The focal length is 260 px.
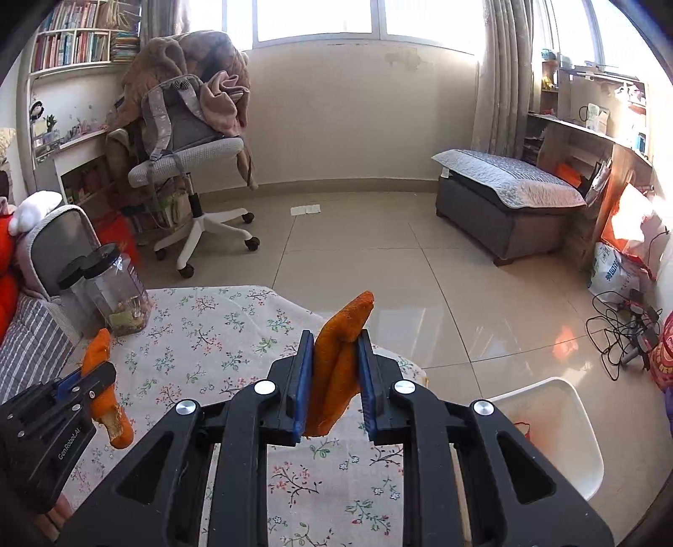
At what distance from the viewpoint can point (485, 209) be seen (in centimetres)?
93.5

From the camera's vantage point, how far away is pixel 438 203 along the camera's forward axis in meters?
1.285

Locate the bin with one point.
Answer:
(560, 425)

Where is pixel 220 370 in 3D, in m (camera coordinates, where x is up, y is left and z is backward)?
(-0.137, 0.167, -0.328)

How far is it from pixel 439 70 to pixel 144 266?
6.703 feet

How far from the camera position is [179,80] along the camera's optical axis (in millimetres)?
675

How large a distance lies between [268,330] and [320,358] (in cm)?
32.2

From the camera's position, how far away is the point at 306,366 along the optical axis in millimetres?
94

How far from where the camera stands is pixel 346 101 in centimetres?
133.1

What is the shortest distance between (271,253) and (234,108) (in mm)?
632

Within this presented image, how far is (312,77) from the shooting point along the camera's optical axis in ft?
4.048

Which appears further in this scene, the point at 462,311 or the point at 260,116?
the point at 260,116

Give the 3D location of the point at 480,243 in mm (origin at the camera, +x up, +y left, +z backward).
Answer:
(150, -678, -1086)

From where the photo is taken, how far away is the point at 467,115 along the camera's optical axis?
1312mm

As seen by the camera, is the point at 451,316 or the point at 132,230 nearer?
the point at 451,316

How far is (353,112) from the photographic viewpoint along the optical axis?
4.509 ft

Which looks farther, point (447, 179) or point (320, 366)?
point (447, 179)

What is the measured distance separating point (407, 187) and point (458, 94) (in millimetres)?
758
